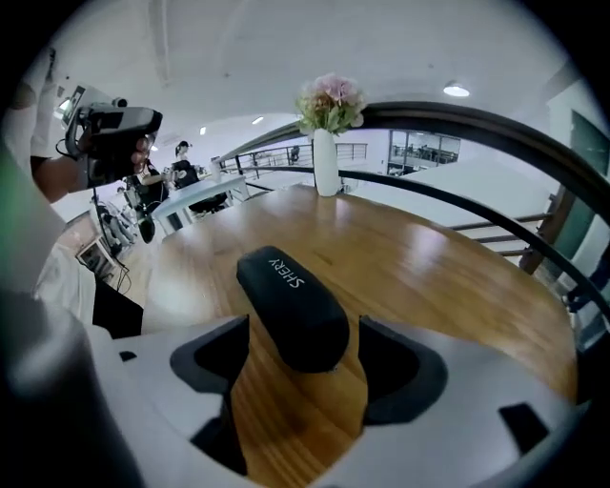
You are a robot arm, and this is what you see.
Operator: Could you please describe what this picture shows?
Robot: A fisheye view shows a gripper's jaws positioned around a dark, elongated case on a wooden table, with a vase of flowers, a curved railing and people in the background.
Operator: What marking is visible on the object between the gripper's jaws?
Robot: It bears light-coloured lettering that appears to read "SHERY".
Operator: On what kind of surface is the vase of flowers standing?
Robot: The vase is standing on a brown wooden tabletop.
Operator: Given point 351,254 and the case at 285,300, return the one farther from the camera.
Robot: Point 351,254.
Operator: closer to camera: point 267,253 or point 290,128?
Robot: Point 267,253.
